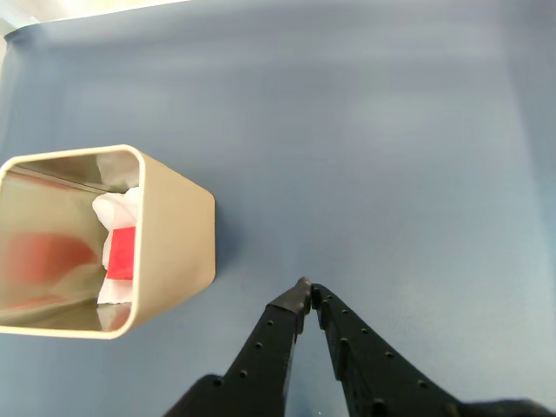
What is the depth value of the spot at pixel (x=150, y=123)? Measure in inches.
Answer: Approximately 9.6 inches.
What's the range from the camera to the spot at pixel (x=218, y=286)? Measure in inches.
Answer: Approximately 8.4 inches.
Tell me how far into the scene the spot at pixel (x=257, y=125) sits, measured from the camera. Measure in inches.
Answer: Approximately 8.9 inches.
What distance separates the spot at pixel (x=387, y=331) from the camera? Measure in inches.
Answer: Approximately 7.5 inches.
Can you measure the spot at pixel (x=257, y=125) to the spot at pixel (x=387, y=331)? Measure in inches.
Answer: Approximately 9.1 inches.
